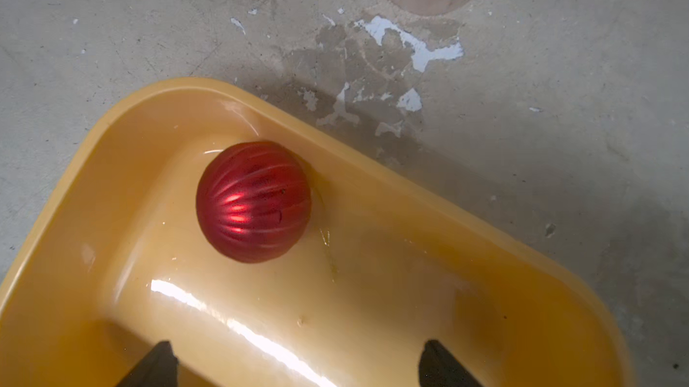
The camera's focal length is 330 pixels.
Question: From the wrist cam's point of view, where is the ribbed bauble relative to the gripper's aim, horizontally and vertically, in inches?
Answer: 0.8 inches left, then 0.5 inches up

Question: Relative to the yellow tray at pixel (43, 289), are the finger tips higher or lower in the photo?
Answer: lower

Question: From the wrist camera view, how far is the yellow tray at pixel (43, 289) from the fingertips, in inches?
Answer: roughly 4.8 inches

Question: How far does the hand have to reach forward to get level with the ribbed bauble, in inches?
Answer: roughly 2.5 inches

